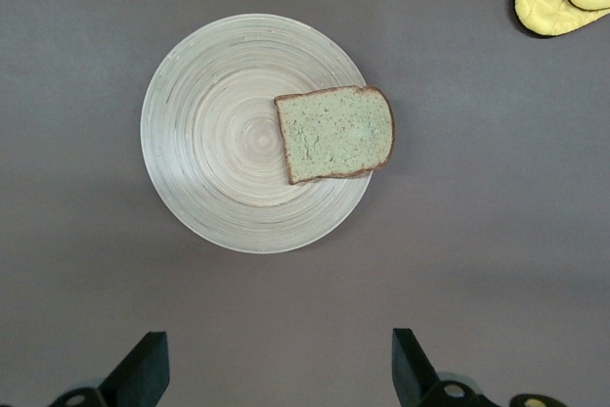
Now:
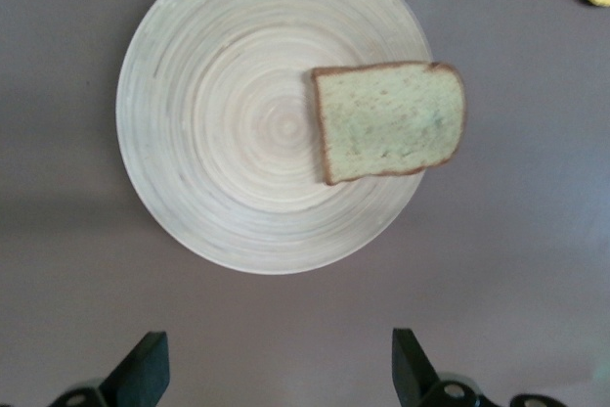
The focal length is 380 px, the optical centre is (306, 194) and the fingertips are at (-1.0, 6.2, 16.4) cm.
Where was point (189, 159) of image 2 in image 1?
[189, 160]
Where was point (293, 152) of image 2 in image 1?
[267, 159]
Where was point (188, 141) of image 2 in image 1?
[189, 147]
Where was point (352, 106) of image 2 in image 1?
[303, 121]
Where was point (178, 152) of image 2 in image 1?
[182, 154]
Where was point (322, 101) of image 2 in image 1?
[281, 118]
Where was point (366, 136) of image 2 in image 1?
[315, 144]
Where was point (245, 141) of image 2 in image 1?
[231, 149]
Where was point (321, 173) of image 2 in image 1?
[287, 176]
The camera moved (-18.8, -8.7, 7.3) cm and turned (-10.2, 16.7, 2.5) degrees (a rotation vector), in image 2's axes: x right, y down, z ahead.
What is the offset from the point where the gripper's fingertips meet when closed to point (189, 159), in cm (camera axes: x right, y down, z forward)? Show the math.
In image 1: (189, 160)
Lens distortion: small
Without the rotation = (189, 160) rotated by (10.2, -16.7, -2.5) degrees = (41, 88)
Shift in x = 41 - 189 = -148 px
Pixels from centre = 41 - 306 = -265 px
Depth = (focal length * move right - pixels from centre * move ahead) / shift = (380 * (-18.8) - (-265) * 7.3) / (-148) = (-7144 - (-1934.5)) / (-148) = -5209.5 / (-148) = 35.2 cm
Right of the camera = (x - centre x) * depth / focal length = (189 - 306) * 35.2 / 380 = -10.8 cm
Down from the camera = (y - centre y) * depth / focal length = (159 - 194) * 35.2 / 380 = -3.2 cm
Offset = (right, down, depth) - fingertips = (-10.8, -3.2, 35.2) - (-1.0, 6.2, 16.4) = (-9.8, -9.4, 18.8) cm
Between the fingers? no
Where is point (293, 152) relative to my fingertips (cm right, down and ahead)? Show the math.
In image 1: (267, 159)
Lens distortion: small
Without the rotation = (267, 159) rotated by (10.2, -16.7, -2.5) degrees = (141, 87)
Shift in x = 141 - 293 = -152 px
Pixels from centre = 141 - 306 = -165 px
Depth = (focal length * move right - pixels from centre * move ahead) / shift = (380 * (-18.8) - (-165) * 7.3) / (-152) = (-7144 - (-1204.5)) / (-152) = -5939.5 / (-152) = 39.1 cm
Right of the camera = (x - centre x) * depth / focal length = (293 - 306) * 39.1 / 380 = -1.3 cm
Down from the camera = (y - centre y) * depth / focal length = (152 - 194) * 39.1 / 380 = -4.3 cm
Offset = (right, down, depth) - fingertips = (-1.3, -4.3, 39.1) - (-1.0, 6.2, 16.4) = (-0.3, -10.5, 22.7) cm
Between the fingers? no
